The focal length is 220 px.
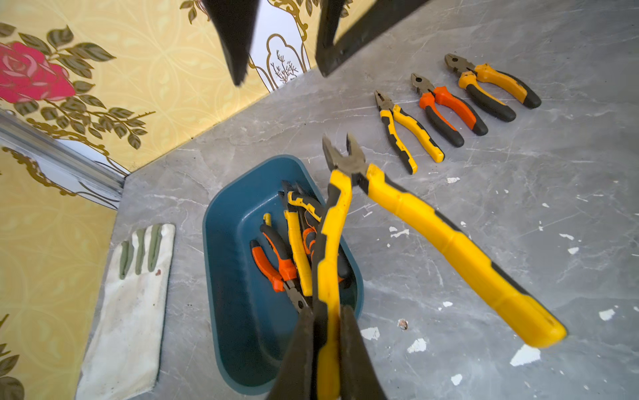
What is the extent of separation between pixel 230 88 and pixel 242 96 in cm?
3.3

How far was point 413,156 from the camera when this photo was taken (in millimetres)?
332

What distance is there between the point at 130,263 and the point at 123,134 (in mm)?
305

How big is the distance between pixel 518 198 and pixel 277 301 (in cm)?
31.6

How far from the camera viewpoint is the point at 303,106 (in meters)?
0.478

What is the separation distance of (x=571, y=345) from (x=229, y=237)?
0.389m

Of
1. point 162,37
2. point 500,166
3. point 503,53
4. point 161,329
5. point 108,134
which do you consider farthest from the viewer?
point 108,134

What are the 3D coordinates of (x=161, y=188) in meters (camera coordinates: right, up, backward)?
(-0.360, 0.009, -0.501)

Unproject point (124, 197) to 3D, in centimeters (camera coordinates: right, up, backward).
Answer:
(-47.6, -0.9, -53.8)

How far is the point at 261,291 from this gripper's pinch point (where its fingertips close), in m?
0.238

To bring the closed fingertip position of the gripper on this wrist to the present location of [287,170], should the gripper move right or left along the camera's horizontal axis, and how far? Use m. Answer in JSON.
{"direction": "left", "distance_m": 0.051}

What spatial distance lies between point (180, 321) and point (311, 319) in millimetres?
342

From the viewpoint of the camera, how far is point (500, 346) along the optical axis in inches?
8.18

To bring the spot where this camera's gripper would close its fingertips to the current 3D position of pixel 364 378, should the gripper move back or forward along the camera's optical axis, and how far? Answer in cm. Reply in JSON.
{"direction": "back", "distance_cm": 3.8}

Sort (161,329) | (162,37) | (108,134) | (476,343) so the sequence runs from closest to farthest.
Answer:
1. (476,343)
2. (161,329)
3. (162,37)
4. (108,134)

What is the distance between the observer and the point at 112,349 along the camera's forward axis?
330 mm

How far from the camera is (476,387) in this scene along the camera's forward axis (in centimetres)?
20.0

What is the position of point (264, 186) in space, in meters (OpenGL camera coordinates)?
(-0.089, 0.009, -0.347)

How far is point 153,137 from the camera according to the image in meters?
0.561

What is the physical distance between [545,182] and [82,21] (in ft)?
2.414

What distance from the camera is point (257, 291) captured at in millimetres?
308

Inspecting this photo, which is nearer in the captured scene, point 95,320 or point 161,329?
point 161,329

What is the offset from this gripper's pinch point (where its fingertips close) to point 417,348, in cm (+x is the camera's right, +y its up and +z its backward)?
(9.8, -9.7, -13.1)

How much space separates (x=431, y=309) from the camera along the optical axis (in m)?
0.238

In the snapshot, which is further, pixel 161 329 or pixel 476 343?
pixel 161 329

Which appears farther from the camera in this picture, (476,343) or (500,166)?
(500,166)

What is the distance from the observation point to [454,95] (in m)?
0.360
